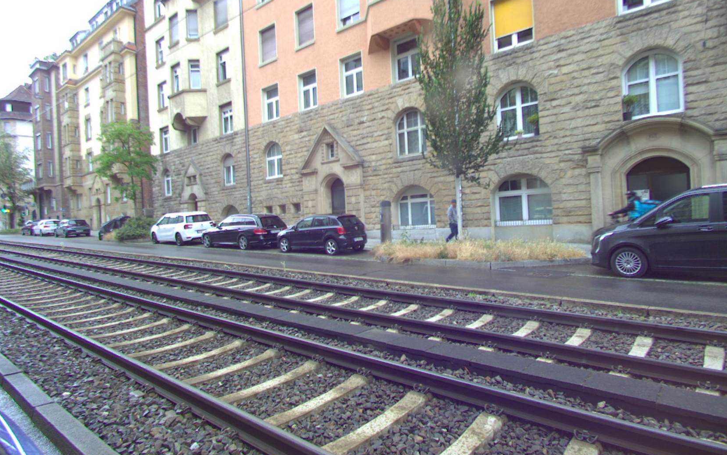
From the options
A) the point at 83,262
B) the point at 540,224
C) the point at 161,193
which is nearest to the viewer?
the point at 540,224

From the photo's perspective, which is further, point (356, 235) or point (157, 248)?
point (157, 248)

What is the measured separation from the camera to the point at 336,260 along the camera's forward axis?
14.6 metres

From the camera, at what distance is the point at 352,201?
2051 cm

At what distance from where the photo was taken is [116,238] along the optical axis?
2694 centimetres

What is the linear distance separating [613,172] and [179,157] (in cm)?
2778

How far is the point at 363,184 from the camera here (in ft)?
66.6

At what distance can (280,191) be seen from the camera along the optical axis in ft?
79.6

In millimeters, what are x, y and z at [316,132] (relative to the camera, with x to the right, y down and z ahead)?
(-2385, -4690, 22149)

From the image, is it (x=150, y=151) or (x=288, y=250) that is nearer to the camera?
(x=288, y=250)

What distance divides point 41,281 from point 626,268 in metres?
14.1

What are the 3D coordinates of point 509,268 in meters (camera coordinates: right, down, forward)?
(3.74, 1.02, 11.31)

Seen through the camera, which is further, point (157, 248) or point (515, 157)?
point (157, 248)

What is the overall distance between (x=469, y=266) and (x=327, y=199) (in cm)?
1179

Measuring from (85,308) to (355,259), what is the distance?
8189 millimetres

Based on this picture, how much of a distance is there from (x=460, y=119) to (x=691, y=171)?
6826 mm

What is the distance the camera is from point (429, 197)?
18716mm

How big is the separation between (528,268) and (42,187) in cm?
5721

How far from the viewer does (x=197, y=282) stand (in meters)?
10.9

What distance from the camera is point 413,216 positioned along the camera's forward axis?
1948 centimetres

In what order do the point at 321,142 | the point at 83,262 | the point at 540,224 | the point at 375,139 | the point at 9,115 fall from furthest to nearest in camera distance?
the point at 9,115
the point at 321,142
the point at 375,139
the point at 83,262
the point at 540,224

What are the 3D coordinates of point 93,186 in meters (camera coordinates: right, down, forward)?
(-26.38, -3.84, 42.45)

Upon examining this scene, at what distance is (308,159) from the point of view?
2227 centimetres
